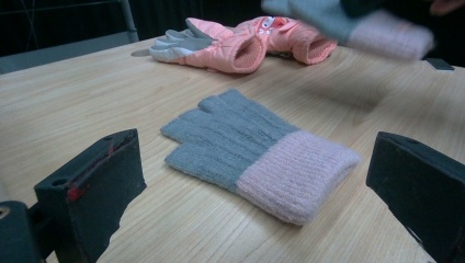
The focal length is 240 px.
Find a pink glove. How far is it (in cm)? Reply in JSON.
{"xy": [287, 35], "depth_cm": 35.8}
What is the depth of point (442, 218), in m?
0.064
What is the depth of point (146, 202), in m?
0.162
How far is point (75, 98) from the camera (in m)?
0.300
